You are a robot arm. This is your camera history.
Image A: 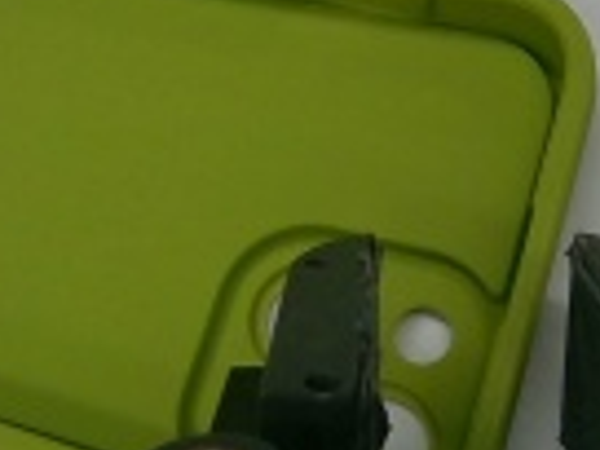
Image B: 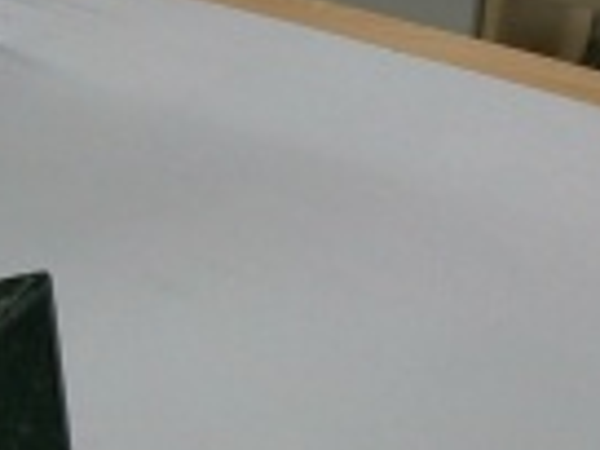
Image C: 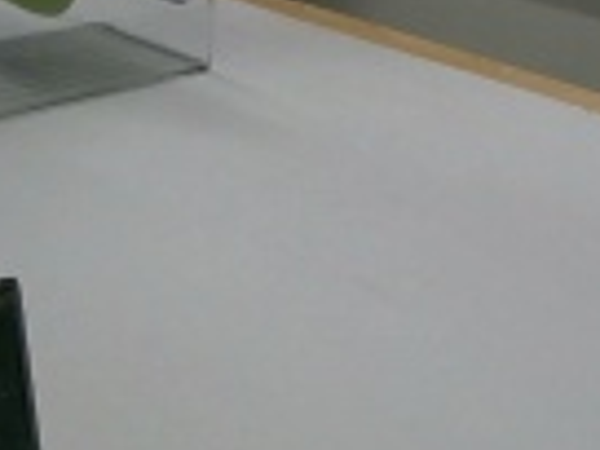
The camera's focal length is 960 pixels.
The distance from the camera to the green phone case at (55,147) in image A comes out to 14.3 cm.
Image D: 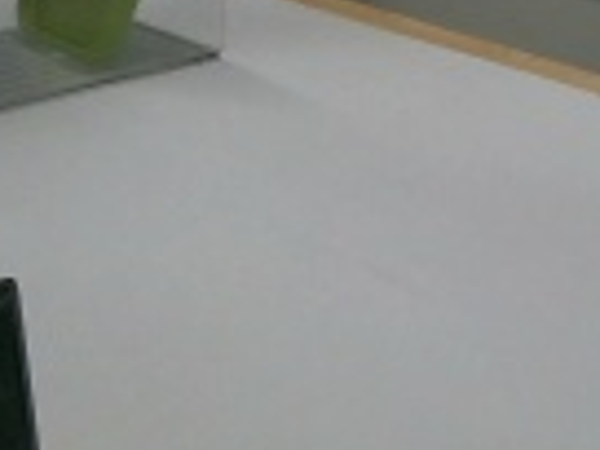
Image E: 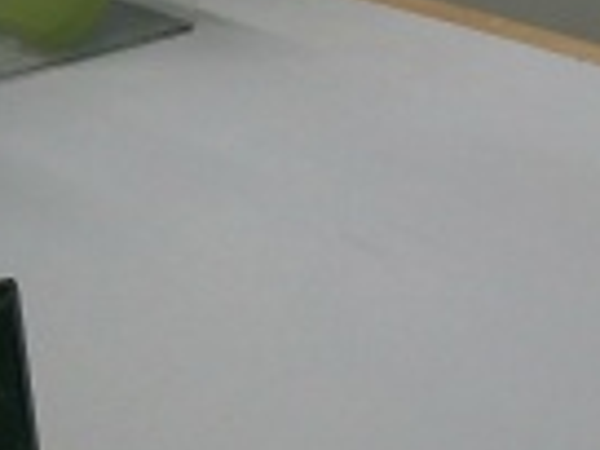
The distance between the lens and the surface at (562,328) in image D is 28.2 cm.
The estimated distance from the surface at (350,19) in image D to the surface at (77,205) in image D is 28.5 cm.
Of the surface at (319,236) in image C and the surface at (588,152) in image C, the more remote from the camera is the surface at (588,152) in image C.
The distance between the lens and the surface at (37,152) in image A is 14.3 cm.
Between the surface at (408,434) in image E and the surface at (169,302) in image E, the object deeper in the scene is the surface at (169,302) in image E.
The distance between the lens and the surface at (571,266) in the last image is 29.5 cm.
